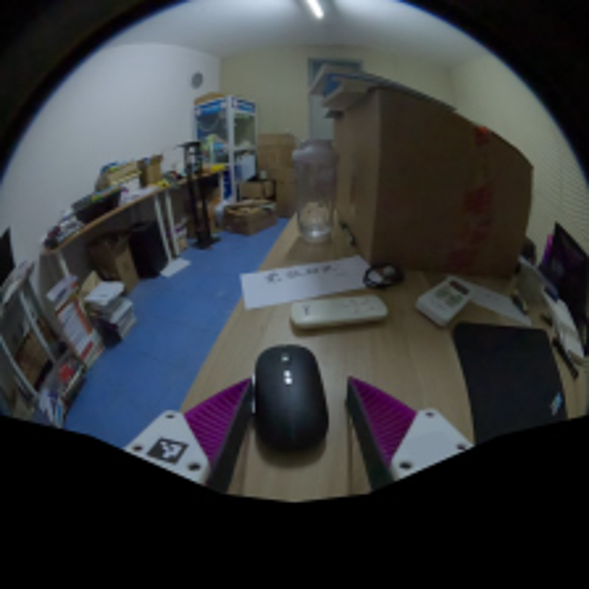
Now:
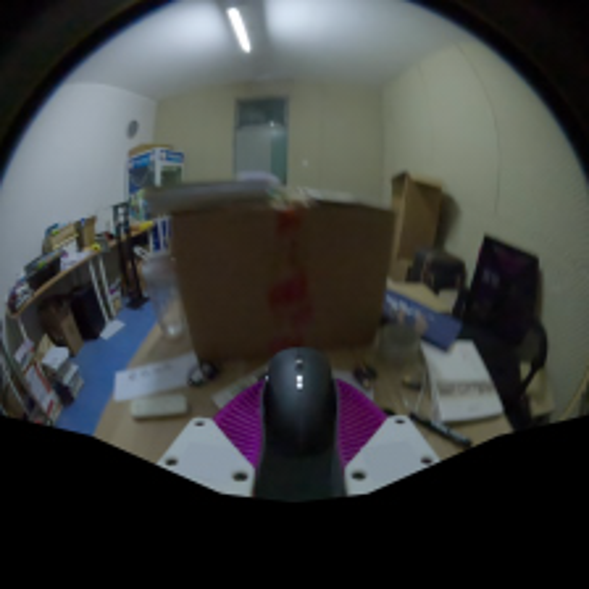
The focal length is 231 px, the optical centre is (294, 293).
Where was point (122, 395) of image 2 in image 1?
[257, 302]
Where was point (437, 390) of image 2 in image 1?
[561, 328]
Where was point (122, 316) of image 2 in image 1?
[187, 255]
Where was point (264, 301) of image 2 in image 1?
[461, 202]
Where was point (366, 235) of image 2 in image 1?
[523, 174]
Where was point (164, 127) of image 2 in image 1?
[231, 80]
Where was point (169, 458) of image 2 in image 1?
on the gripper
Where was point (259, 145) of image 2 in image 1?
hidden
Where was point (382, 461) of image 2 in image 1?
on the gripper
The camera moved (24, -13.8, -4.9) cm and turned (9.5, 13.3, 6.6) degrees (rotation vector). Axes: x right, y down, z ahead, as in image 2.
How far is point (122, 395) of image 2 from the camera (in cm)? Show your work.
Match in image 1: (257, 302)
Lens distortion: too large to triangulate
Estimated depth ≈ 32.8 cm
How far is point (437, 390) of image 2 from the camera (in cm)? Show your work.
Match in image 1: (561, 328)
Lens distortion: too large to triangulate
Estimated depth ≈ 35.1 cm
